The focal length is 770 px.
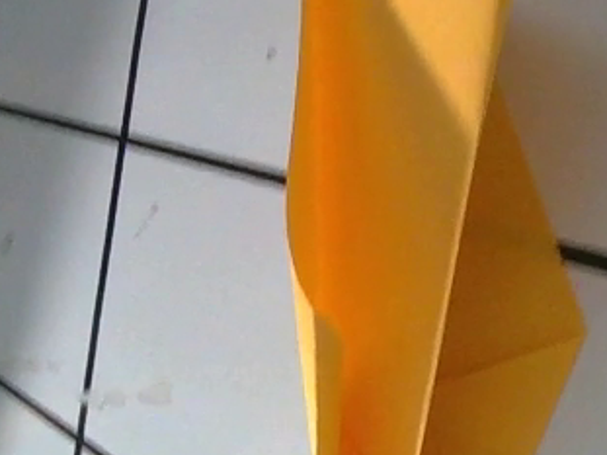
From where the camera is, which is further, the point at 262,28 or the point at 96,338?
the point at 96,338

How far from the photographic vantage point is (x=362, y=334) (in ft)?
0.468

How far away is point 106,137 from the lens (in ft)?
0.818

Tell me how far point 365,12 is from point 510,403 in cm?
8.1

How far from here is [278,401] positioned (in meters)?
0.197

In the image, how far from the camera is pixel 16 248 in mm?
284

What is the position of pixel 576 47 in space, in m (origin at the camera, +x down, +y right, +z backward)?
(-0.035, 0.053, -0.147)

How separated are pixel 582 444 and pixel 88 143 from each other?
17.9 cm

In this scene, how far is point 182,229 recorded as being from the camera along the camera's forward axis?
0.731 ft

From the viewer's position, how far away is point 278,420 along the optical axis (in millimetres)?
197

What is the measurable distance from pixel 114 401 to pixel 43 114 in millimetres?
104

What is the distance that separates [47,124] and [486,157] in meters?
0.172

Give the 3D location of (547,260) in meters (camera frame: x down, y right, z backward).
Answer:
(0.007, 0.048, -0.149)

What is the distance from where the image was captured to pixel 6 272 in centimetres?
28.8

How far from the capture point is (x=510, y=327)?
15.3 centimetres

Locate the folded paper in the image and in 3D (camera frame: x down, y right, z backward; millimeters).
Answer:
[385,344], at (21, 15, -140)

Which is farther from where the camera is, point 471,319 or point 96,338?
point 96,338
